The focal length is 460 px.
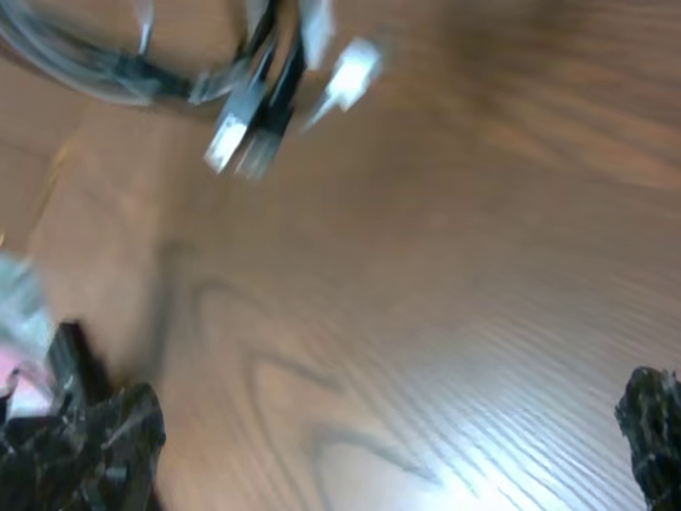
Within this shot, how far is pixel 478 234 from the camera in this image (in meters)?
0.26

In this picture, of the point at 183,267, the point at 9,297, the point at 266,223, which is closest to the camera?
the point at 266,223

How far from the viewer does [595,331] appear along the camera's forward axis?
0.20m

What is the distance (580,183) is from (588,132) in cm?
2.7

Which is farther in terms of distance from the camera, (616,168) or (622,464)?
(616,168)

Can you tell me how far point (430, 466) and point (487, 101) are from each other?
8.33 inches

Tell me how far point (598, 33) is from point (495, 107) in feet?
0.21

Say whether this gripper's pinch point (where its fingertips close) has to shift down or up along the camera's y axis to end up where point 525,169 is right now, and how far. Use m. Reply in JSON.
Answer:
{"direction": "up", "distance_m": 0.081}

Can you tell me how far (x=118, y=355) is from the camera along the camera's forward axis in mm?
536

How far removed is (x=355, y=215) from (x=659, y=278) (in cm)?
19.1

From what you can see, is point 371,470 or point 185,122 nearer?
point 371,470

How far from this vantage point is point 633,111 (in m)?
0.21

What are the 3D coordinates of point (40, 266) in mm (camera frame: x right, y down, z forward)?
(-502, 18, 813)

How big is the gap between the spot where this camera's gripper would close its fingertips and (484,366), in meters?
0.16

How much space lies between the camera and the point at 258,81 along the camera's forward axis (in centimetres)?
19.0

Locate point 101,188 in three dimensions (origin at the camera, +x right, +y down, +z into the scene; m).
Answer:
(-0.343, -0.097, 0.690)

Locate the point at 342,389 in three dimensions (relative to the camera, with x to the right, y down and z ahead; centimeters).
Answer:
(0.2, 8.7, 29.9)

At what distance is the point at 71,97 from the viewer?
84.8cm

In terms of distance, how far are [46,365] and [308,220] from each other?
1.521ft

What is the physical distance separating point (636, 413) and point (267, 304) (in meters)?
0.31

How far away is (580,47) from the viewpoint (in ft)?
0.77

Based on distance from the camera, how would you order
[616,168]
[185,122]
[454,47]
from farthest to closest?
[185,122] > [454,47] > [616,168]

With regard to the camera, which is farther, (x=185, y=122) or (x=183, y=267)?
(x=185, y=122)

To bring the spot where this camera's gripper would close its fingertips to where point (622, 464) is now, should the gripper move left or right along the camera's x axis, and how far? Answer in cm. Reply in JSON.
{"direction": "right", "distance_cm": 11.1}

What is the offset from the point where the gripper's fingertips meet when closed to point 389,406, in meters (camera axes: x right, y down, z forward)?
(0.022, 0.055, 0.177)

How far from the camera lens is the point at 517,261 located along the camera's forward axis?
0.24 m

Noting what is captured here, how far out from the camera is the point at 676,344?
18.0 centimetres
